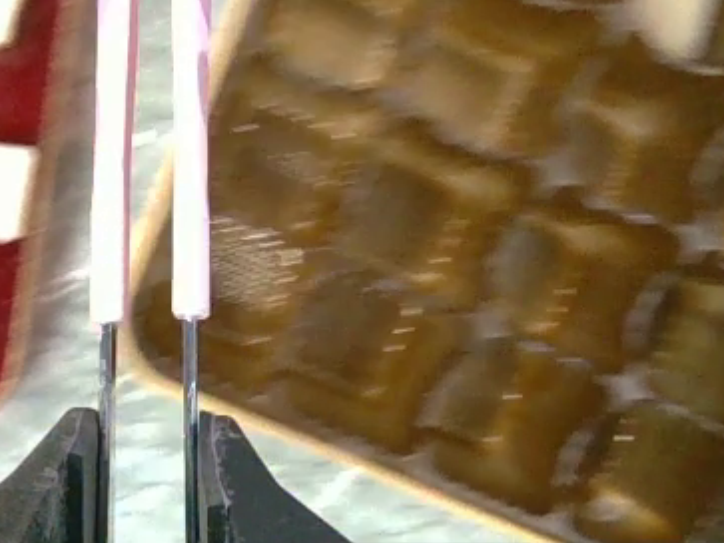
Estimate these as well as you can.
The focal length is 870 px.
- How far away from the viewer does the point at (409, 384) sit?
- It's roughly 27.8 centimeters from the lens.
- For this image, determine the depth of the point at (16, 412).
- It's about 26.4 centimeters away.
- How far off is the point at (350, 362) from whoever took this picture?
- 27.5 centimeters, roughly.
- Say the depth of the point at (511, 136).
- 27.8 centimeters, roughly.
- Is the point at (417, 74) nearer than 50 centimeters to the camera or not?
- yes
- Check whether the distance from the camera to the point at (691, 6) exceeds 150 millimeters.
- yes
